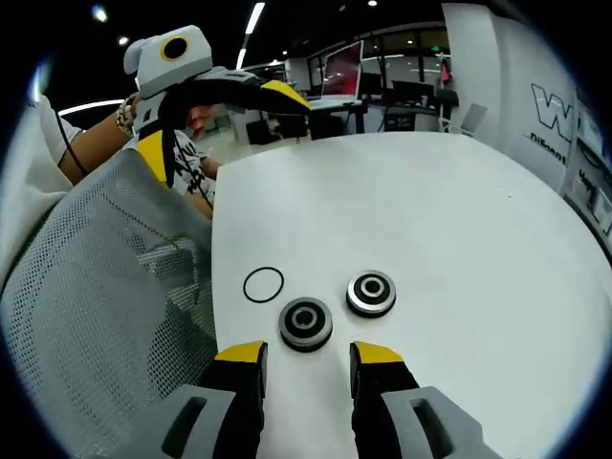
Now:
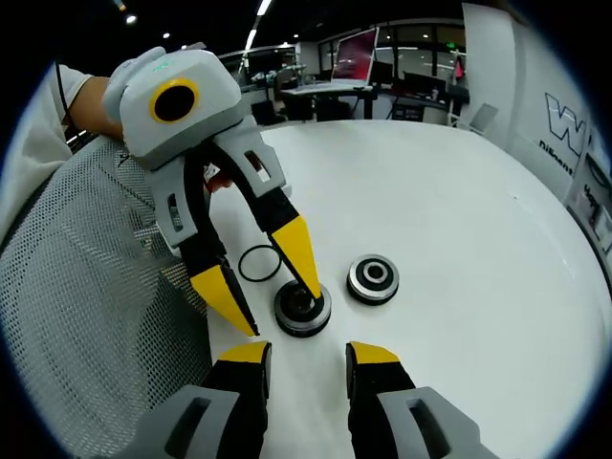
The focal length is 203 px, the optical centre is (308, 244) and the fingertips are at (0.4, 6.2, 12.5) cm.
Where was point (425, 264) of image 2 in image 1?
[421, 274]
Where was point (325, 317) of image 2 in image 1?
[327, 332]
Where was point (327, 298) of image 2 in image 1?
[328, 314]
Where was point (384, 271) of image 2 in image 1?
[381, 285]
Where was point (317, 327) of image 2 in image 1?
[320, 342]
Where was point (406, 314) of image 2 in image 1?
[405, 323]
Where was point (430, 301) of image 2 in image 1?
[428, 309]
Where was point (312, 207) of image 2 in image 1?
[308, 226]
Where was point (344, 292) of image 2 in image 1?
[344, 307]
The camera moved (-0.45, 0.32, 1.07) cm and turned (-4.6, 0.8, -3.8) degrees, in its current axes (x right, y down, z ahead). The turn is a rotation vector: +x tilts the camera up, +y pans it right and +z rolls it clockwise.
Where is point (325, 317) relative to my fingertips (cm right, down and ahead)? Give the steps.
Same point in image 1: (327, 332)
Lens distortion: small
With the camera's turn undone = (327, 332) rotated by (4.6, -0.8, 3.8) degrees = (318, 314)
Parallax in x = 318 - 325 = -7 px, too small to triangulate
Depth by eye ≈ 13.6 cm
Right of the camera ≈ 1.2 cm
Down from the camera ≈ 5.2 cm
Offset = (right, down, depth) - fingertips = (1.2, 5.2, 13.6) - (0.4, 6.2, 12.5) = (0.8, -1.0, 1.1) cm
Would closing now pinch that exact spot? maybe
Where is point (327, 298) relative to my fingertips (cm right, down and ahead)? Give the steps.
Same point in image 1: (328, 314)
Lens distortion: small
With the camera's turn undone = (328, 314) rotated by (4.6, -0.8, 3.8) degrees = (321, 297)
Parallax in x = 321 - 327 = -6 px, too small to triangulate
Depth by eye ≈ 14.4 cm
Right of the camera = (x - centre x) × depth / focal length = (327 - 308) × 14.4 / 203 = 1.3 cm
Down from the camera = (y - centre y) × depth / focal length = (298 - 244) × 14.4 / 203 = 3.8 cm
Offset = (right, down, depth) - fingertips = (1.3, 3.8, 14.4) - (0.4, 6.2, 12.5) = (0.9, -2.4, 1.9) cm
Would closing now pinch that exact spot? no
